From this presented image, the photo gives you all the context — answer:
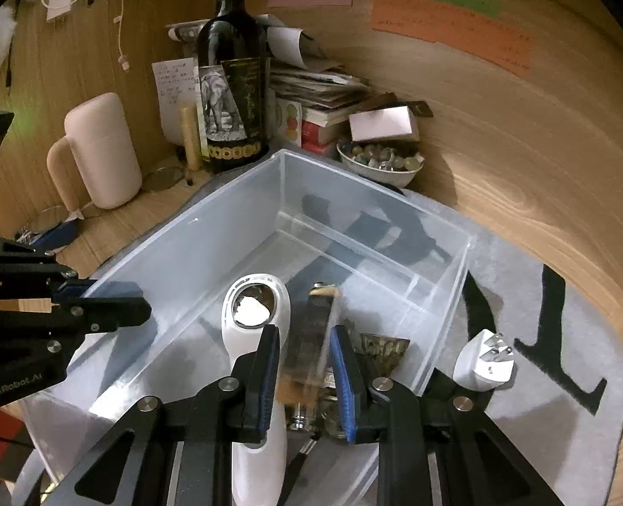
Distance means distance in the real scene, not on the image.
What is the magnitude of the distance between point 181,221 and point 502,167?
35.6 centimetres

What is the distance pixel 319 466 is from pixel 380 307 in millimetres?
125

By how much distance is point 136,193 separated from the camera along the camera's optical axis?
0.307 m

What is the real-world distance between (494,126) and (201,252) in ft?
1.141

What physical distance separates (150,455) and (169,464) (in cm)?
1.1

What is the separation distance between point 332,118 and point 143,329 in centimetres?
28.1

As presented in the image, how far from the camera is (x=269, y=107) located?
276 mm

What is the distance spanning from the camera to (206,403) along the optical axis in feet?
0.211

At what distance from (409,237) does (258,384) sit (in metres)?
0.150

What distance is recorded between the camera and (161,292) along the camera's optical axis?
0.512 feet

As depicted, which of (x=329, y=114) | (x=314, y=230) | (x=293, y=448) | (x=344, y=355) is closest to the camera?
(x=344, y=355)

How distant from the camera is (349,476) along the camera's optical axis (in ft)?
0.374

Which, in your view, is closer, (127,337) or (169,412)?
(169,412)

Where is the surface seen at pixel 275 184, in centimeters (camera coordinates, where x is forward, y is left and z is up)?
(21.9, 3.0, 5.8)

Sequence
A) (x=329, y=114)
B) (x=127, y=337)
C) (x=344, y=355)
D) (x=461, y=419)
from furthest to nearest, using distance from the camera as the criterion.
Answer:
(x=329, y=114) > (x=127, y=337) > (x=344, y=355) > (x=461, y=419)

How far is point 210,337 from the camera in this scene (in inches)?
6.79

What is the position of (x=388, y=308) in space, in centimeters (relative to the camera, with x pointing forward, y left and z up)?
(19.9, -6.1, -4.3)

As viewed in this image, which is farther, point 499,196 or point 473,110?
point 499,196

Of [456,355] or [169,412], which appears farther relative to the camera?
[456,355]

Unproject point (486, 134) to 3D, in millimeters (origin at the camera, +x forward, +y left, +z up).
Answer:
(256, -219, 152)

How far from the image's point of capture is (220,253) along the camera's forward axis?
0.644ft

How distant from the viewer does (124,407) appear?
0.126 m

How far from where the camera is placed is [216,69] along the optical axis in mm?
200
